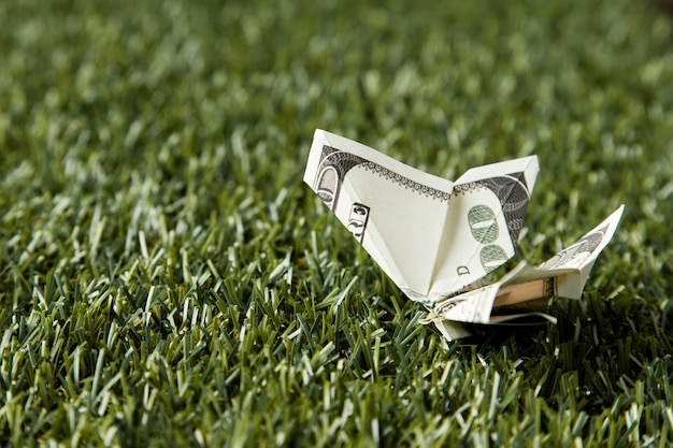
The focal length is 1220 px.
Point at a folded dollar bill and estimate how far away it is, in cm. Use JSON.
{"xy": [448, 232], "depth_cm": 33.8}
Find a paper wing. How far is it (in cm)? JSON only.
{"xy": [382, 206], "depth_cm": 33.4}
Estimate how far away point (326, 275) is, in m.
0.372
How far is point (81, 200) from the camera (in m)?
0.421
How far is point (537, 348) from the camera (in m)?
0.335
